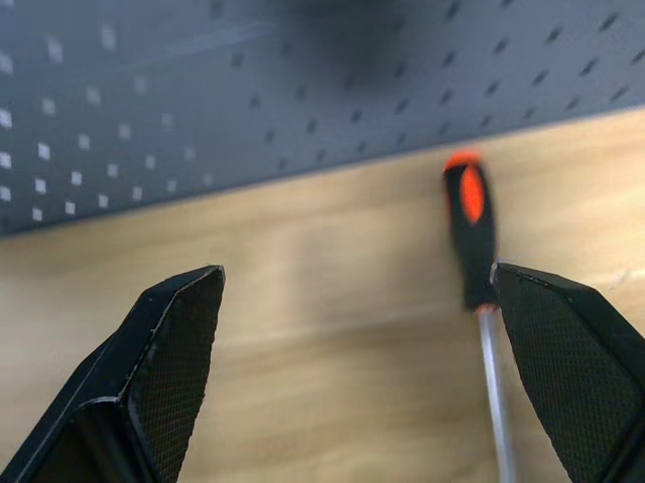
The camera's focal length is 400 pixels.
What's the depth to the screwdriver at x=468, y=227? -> The camera is 19.4 cm from the screwdriver at x=468, y=227.
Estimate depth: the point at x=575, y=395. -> Looks like 7.0 cm.
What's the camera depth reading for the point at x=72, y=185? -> 24.9 cm or so.
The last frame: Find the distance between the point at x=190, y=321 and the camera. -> The depth is 7.9 cm.
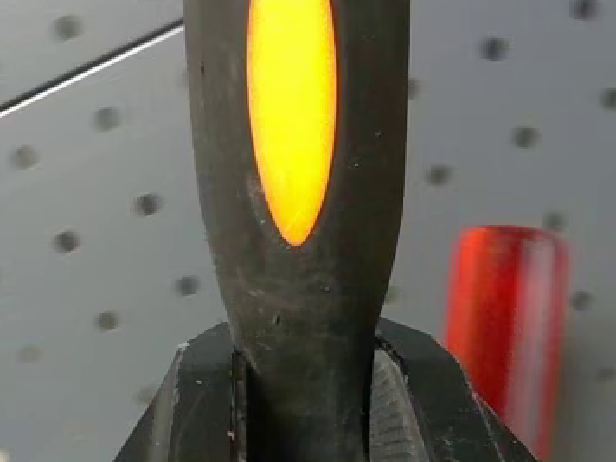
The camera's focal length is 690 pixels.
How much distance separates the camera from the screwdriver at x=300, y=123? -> It's about 7.3 cm away.
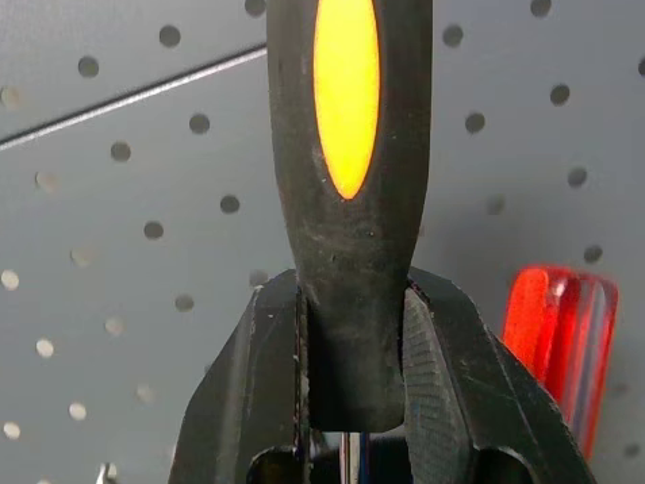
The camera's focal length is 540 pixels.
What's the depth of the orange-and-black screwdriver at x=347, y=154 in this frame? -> Roughly 7.4 cm.
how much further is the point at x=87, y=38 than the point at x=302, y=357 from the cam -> Depth difference is 9.0 cm.
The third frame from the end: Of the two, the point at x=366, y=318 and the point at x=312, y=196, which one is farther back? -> The point at x=312, y=196 is further.
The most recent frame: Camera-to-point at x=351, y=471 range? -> About 8.8 cm.
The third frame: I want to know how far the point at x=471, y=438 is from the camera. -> I'd estimate 6.1 cm.
